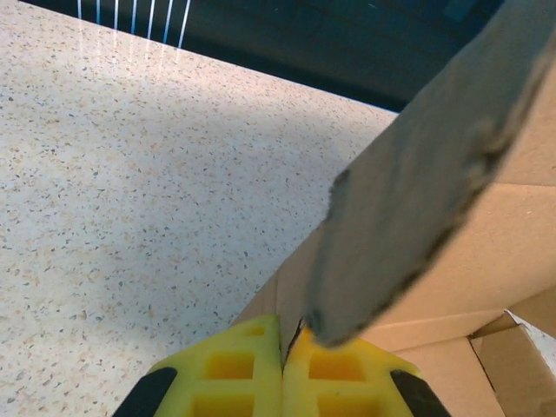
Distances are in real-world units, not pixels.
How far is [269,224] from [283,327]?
0.236 metres

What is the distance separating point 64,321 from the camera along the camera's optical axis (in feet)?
0.685

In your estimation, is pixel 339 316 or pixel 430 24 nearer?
pixel 339 316

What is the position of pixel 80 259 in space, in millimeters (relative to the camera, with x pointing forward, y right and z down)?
(232, -137, 35)

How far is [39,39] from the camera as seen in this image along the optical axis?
0.324 m

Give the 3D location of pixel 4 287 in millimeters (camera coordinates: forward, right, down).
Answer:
(206, -168, 49)

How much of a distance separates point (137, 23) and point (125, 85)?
11.1 cm

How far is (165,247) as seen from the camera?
0.859 ft

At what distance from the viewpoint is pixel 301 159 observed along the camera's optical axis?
38.3 cm

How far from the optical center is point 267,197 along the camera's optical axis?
1.089 feet

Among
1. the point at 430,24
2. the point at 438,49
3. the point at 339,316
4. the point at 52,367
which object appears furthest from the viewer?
the point at 438,49

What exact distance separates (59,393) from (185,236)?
12.7 centimetres

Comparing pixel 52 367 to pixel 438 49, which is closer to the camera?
pixel 52 367

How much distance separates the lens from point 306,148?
39.7 cm

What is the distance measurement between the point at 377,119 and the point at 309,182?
20.5 centimetres

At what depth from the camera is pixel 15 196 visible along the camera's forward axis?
23.7 cm

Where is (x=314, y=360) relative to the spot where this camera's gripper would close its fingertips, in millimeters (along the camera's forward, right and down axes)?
(-23, 6, -3)

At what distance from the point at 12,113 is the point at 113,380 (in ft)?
0.739

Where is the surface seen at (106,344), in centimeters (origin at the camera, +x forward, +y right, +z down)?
(21.1, -10.8, 8.6)

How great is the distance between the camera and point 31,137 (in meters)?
0.266

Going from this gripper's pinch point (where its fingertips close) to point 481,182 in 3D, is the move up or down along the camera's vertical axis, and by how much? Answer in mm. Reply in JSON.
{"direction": "up", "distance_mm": 38}

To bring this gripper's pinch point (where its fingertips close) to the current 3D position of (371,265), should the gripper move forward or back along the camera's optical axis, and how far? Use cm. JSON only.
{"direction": "back", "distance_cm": 3.3}

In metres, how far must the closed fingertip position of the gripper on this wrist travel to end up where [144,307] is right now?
0.171

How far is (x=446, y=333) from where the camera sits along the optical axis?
0.278 meters

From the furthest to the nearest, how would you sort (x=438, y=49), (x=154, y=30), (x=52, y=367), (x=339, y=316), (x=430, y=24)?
(x=438, y=49), (x=430, y=24), (x=154, y=30), (x=52, y=367), (x=339, y=316)

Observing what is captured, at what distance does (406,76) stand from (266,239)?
369 mm
